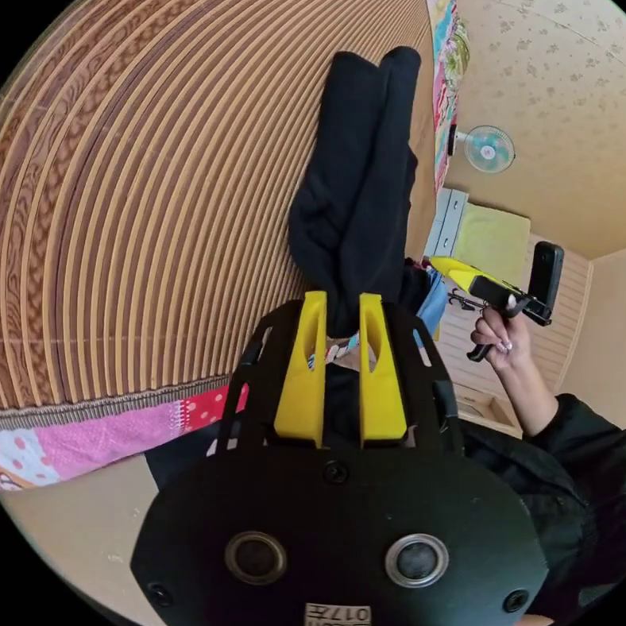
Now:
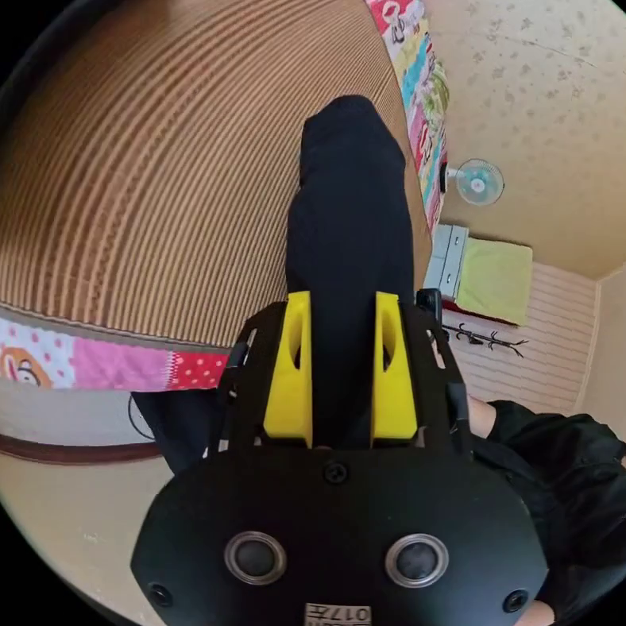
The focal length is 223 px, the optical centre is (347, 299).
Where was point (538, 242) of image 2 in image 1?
[537, 215]
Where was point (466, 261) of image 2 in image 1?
[463, 226]
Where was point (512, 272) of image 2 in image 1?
[508, 242]
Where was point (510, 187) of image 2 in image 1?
[517, 158]
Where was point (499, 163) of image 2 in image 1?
[510, 132]
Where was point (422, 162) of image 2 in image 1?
[438, 122]
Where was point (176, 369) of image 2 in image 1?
[189, 415]
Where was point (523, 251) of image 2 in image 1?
[522, 222]
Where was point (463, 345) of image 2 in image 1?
[455, 310]
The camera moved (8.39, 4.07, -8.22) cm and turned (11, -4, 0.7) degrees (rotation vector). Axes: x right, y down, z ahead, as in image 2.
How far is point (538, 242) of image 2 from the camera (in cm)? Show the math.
Same point in image 1: (537, 215)
Lens distortion: too large to triangulate
Depth ≈ 197.4 cm
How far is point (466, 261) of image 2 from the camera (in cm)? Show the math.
Same point in image 1: (463, 226)
Lens distortion: too large to triangulate
Depth ≈ 237.6 cm
